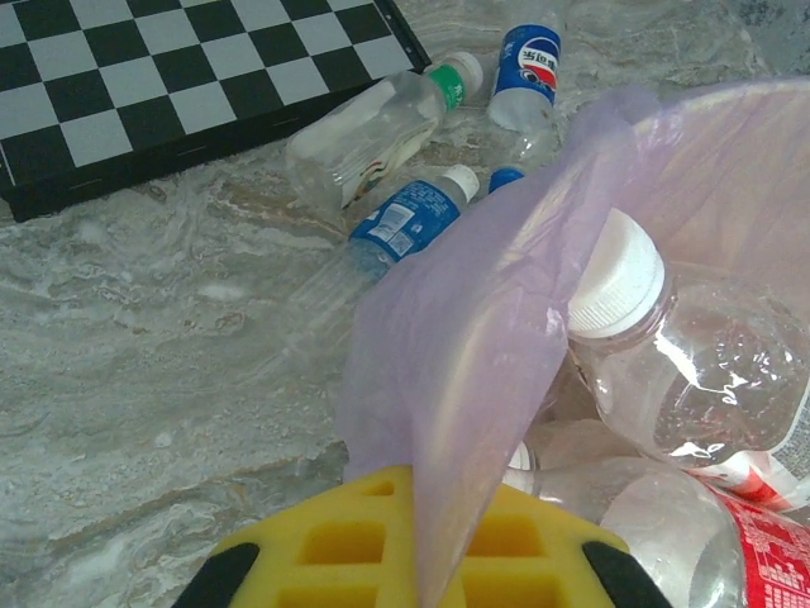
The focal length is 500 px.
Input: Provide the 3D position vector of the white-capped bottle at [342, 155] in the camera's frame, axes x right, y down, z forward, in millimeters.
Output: (-51, -110, 367)
